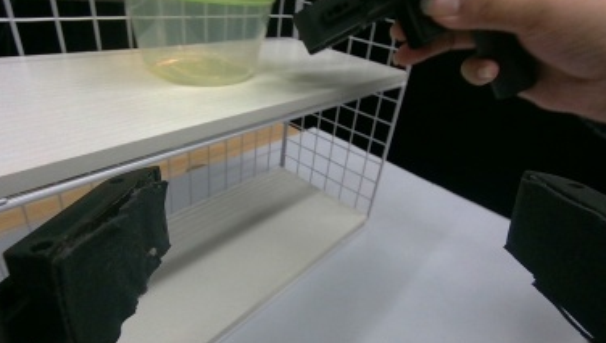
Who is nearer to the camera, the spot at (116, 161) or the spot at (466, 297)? the spot at (116, 161)
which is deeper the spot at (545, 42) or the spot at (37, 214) the spot at (37, 214)
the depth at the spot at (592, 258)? around 2.7 inches
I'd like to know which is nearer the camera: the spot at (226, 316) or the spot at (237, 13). the spot at (237, 13)
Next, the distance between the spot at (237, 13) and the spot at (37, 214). around 13.1 inches
